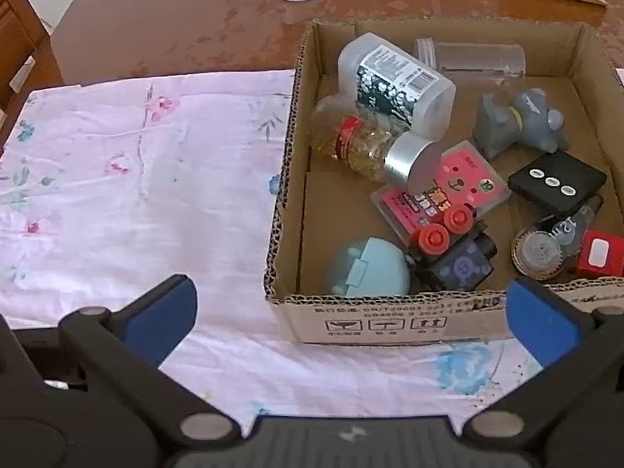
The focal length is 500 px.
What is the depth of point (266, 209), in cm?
36.7
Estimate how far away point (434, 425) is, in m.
0.06
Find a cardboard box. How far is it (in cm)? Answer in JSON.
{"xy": [481, 319], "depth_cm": 26.6}
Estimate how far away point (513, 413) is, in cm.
6.2
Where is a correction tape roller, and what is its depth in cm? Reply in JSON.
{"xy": [547, 242], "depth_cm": 31.1}
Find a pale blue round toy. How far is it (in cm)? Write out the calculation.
Location: (368, 266)
Edges: (332, 267), (409, 267)
Size in pixels = 409 - 332 = 77 px
Physical size ~ 4.7 cm
Depth = focal length * physical size / size in pixels = 500 * 4.7 / 77 = 30.5 cm
